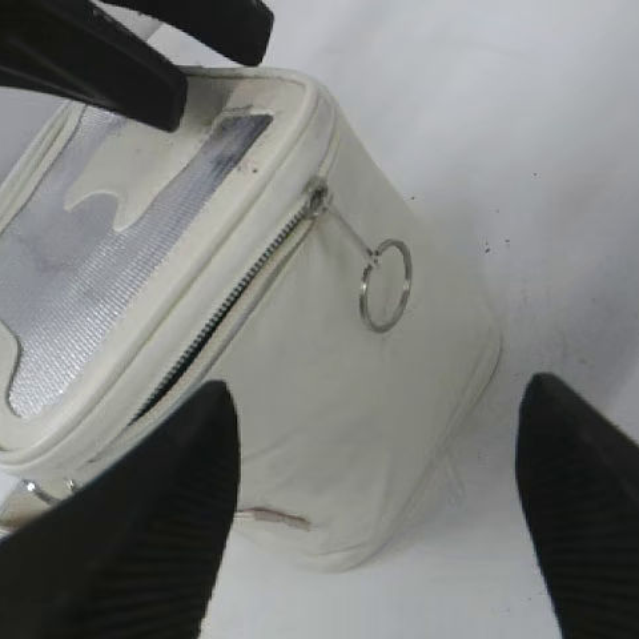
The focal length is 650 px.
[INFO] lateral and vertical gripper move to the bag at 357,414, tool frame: left: 0.01 m / down: 0.07 m
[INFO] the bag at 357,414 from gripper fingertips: 0.13 m
